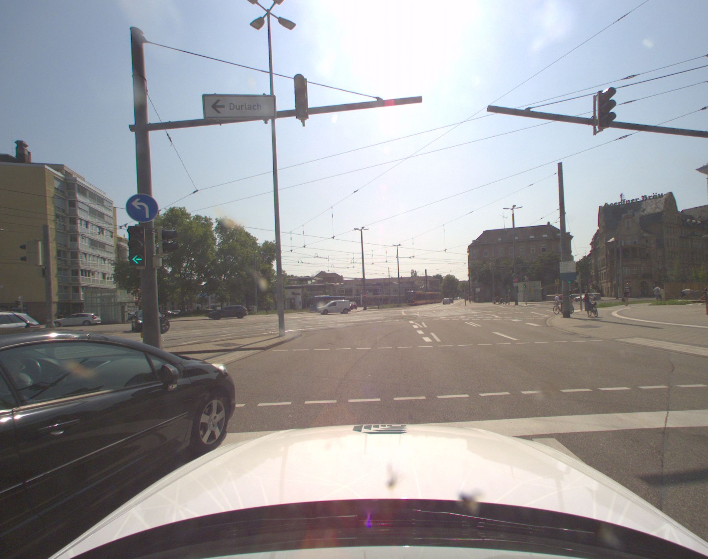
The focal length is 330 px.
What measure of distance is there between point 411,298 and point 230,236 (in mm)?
40856

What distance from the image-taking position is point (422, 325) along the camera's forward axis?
62.6 feet

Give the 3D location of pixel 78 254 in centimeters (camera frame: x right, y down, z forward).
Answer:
(-4370, -385, 5552)

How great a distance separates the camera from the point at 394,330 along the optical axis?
54.5 ft

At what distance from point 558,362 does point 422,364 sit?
326cm

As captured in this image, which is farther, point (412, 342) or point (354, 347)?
point (412, 342)

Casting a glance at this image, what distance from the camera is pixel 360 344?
11.9m

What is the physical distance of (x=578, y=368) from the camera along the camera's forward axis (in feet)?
22.0

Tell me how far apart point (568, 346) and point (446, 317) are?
49.2 ft

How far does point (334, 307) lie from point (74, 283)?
4332 cm

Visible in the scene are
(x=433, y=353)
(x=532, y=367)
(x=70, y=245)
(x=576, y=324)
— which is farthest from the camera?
(x=70, y=245)

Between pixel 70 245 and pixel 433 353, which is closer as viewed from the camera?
pixel 433 353

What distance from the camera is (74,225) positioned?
55669 mm

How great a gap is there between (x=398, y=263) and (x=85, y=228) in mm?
58337

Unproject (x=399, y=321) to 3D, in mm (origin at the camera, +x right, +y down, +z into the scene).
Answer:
(3264, 2902, 22852)

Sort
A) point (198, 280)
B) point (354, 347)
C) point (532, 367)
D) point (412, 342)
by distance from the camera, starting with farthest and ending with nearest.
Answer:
point (198, 280) > point (412, 342) > point (354, 347) > point (532, 367)

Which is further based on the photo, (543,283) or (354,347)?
(543,283)

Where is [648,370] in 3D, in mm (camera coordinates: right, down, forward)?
(6100, 1847, 6294)

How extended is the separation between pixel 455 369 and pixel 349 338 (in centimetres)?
709

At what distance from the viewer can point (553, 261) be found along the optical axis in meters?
71.5

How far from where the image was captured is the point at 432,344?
11.4 metres

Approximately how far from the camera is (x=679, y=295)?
32600 millimetres

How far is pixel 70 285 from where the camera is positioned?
54.8 m
